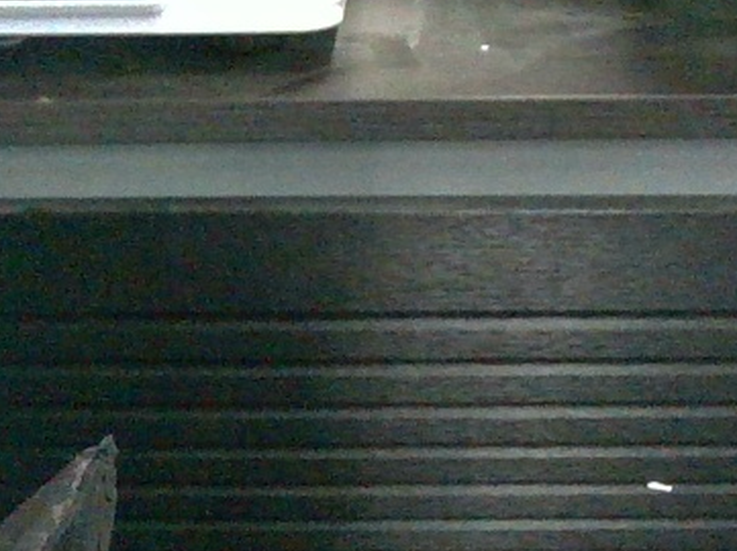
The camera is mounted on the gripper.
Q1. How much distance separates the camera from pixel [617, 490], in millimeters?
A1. 344mm

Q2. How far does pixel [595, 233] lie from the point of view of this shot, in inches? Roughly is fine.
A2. 12in

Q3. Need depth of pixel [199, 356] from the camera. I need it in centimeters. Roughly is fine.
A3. 33cm

